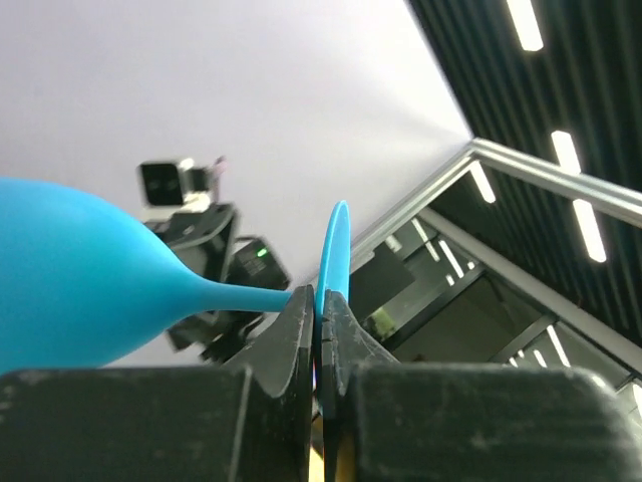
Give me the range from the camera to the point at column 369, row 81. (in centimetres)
75.7cm
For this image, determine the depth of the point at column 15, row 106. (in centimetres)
60.1cm
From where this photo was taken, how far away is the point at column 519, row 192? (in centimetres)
349.6cm
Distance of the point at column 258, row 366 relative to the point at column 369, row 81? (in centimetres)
74.6cm
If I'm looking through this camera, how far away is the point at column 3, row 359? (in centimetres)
11.4cm
